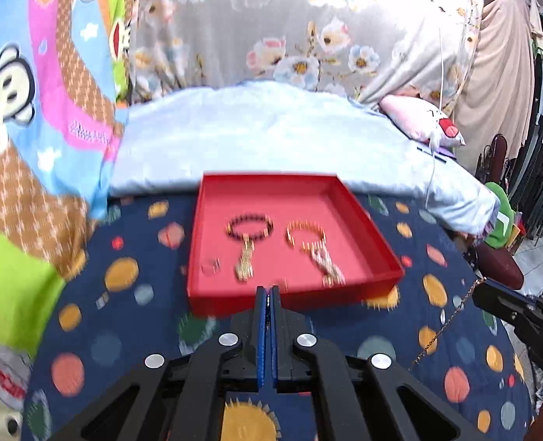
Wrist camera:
Query: Which is closer to where the photo was taken from, the surface at (439, 98) or the surface at (259, 119)? Answer in a sentence.
Result: Of the surface at (439, 98) and the surface at (259, 119), the camera is closer to the surface at (259, 119).
Query: Need depth of the surface at (309, 274) from the camera. Measure in inches. Answer in a sentence.
Result: The distance between the lens and the surface at (309, 274) is 11.7 inches.
Query: How far is the surface at (172, 375) from where the picture was taken in inches? Answer in a sentence.
Result: The range from the camera to the surface at (172, 375) is 2.4 inches.
Query: How far is the surface at (281, 111) from where the picture was taken in inches? Answer in a sentence.
Result: The estimated depth of the surface at (281, 111) from the camera is 32.2 inches.
